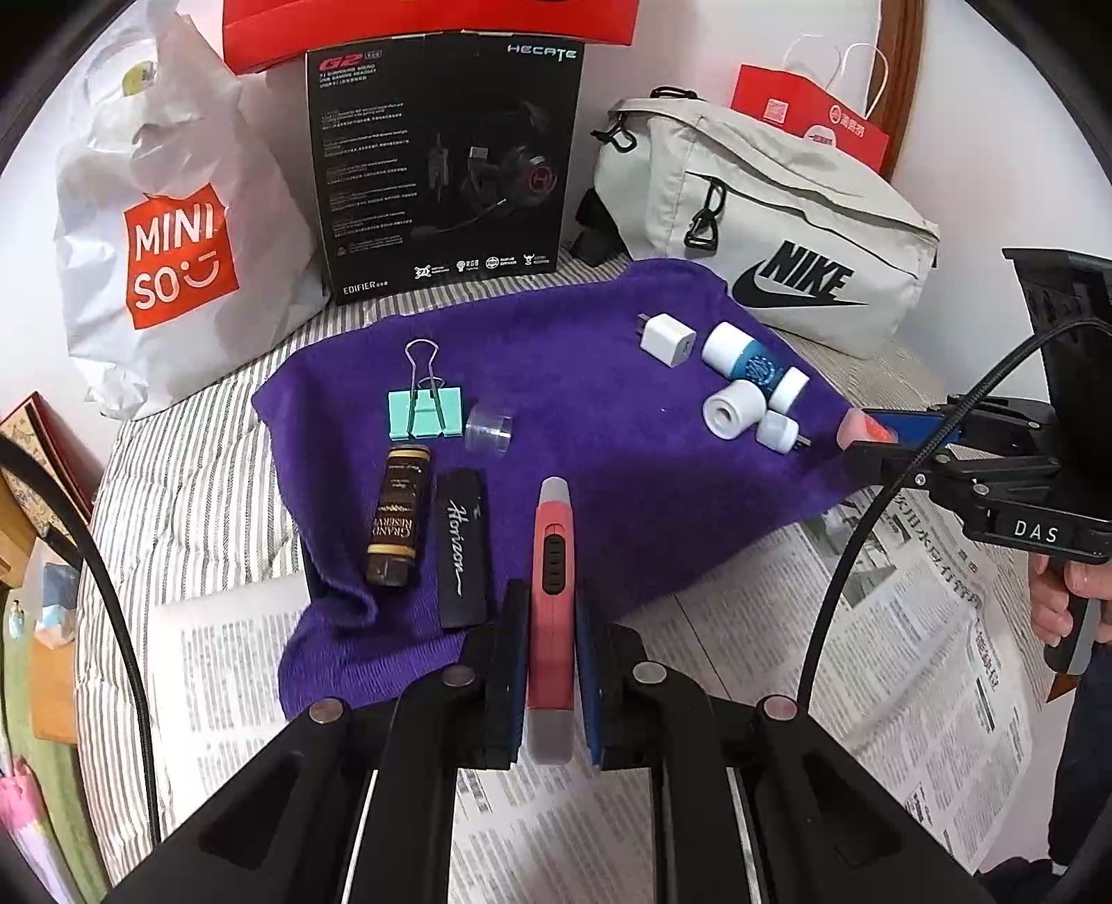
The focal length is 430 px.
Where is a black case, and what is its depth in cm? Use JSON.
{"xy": [463, 550], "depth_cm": 18.2}
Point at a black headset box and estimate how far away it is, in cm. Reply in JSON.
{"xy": [445, 167], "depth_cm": 25.9}
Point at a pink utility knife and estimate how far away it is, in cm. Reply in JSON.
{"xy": [553, 550], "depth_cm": 12.2}
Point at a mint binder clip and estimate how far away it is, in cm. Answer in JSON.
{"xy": [424, 411], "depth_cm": 22.7}
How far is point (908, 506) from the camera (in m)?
0.236
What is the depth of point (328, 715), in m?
0.063
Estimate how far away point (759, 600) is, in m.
0.194
